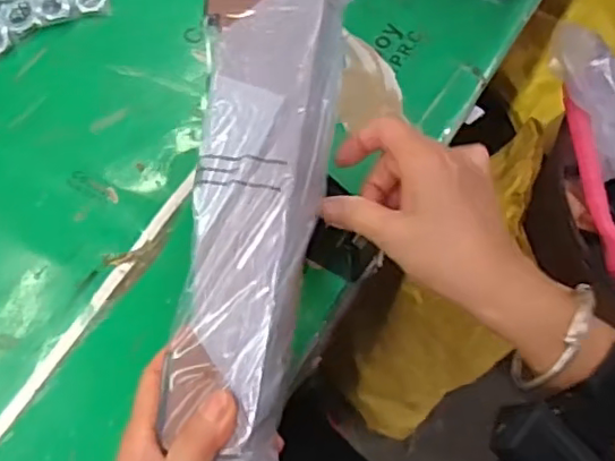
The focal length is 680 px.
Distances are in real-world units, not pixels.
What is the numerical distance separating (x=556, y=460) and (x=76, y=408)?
0.31 metres

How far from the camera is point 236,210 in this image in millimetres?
398

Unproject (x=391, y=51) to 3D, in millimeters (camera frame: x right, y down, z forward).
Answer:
(72, -153, 576)

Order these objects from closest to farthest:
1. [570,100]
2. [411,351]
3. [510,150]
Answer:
1. [570,100]
2. [510,150]
3. [411,351]

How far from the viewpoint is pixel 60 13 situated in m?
0.61

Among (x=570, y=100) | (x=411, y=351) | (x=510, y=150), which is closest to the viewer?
(x=570, y=100)

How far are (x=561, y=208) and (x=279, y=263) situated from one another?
1.413 feet

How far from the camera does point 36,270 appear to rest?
0.51m

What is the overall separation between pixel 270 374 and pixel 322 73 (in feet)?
0.60

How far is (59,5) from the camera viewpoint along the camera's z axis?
2.003ft

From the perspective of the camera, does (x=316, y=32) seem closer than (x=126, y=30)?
Yes

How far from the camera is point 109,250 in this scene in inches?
20.52

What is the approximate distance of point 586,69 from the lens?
0.67 metres

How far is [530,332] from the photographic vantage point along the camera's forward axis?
357 mm

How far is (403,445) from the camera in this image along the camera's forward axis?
1.04m

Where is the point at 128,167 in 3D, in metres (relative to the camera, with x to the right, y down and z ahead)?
(-0.144, -0.051, 0.550)

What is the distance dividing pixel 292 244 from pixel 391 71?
0.24m

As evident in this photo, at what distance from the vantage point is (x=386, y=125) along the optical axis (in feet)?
1.37

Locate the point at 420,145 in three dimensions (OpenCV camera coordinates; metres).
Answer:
(0.067, -0.050, 0.400)

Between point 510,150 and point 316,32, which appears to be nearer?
point 316,32

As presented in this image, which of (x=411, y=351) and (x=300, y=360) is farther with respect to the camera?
(x=411, y=351)

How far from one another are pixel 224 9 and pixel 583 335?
0.29 metres

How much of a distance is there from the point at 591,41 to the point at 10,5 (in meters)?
0.55
